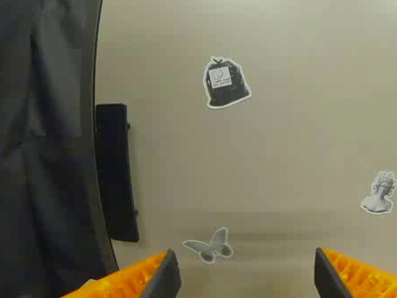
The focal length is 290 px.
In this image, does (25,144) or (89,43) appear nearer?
(89,43)

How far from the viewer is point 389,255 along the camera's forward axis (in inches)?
9.51

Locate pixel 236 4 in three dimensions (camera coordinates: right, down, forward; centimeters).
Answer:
(3.0, -15.2, 23.7)

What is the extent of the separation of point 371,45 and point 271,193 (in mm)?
184

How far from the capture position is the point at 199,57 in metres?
0.250

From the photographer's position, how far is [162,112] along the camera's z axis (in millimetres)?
262

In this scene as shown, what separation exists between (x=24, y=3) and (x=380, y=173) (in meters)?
1.388

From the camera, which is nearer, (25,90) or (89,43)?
(89,43)

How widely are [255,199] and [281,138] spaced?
0.224 feet

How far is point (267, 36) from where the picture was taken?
236mm

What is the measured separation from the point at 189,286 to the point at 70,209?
2.873 feet

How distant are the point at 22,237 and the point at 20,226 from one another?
4.9 centimetres

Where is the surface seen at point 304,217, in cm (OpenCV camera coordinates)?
(9.7, 7.5, 25.3)

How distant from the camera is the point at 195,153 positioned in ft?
0.861

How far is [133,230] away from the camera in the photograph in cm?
27.8

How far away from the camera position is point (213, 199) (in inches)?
10.45

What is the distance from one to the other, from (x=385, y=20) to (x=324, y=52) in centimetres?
7.8

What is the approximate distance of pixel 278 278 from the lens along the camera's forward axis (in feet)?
0.875

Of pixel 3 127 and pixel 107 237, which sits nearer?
pixel 107 237

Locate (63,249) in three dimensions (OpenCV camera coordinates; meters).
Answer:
(-0.558, 0.459, 1.015)

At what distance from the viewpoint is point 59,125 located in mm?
1019
